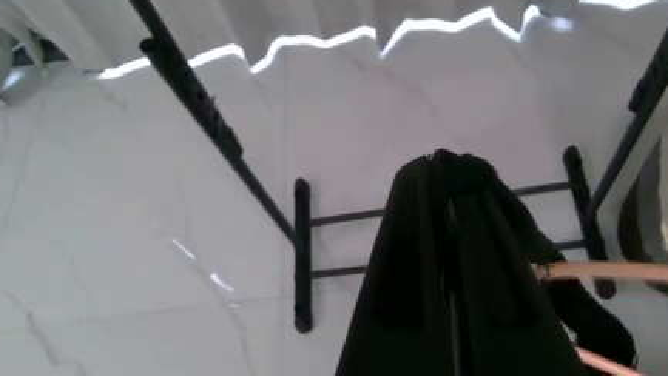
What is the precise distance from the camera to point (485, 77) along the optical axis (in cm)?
145.6

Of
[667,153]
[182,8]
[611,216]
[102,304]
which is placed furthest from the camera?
[182,8]

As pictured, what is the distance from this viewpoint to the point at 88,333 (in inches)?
51.39

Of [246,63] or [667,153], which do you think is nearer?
[667,153]

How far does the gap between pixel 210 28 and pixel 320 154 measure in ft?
1.78

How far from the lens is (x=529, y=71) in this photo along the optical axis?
1.44m

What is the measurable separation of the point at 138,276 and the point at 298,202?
17.87 inches

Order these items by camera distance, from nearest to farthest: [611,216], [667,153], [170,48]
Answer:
[170,48] → [667,153] → [611,216]

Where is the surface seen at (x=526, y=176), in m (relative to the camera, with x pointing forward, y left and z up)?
(1.285, -0.516, 0.030)

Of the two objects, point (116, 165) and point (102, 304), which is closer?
point (102, 304)

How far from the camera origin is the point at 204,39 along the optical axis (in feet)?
5.32

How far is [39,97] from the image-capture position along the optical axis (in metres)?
1.69

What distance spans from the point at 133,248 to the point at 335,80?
2.426 ft

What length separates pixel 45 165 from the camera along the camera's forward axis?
156.7 centimetres

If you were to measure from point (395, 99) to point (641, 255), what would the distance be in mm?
782

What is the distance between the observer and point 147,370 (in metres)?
1.23

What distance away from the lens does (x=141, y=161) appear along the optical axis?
1.52 metres

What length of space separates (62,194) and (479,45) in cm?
129.9

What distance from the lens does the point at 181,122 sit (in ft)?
5.12

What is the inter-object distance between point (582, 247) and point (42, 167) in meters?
1.52

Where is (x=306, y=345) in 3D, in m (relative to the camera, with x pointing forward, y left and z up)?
(1.190, 0.060, -0.372)

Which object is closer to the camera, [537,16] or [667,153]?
[667,153]

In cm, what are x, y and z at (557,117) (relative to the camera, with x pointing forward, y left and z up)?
(135.1, -63.5, 19.8)
